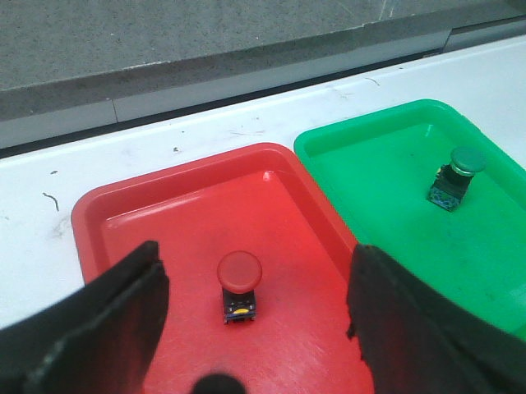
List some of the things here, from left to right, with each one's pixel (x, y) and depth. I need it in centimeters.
red push button: [239, 272], 33.9 cm
red plastic tray: [259, 199], 48.7 cm
green plastic tray: [377, 170], 53.6 cm
green push button: [468, 161], 48.8 cm

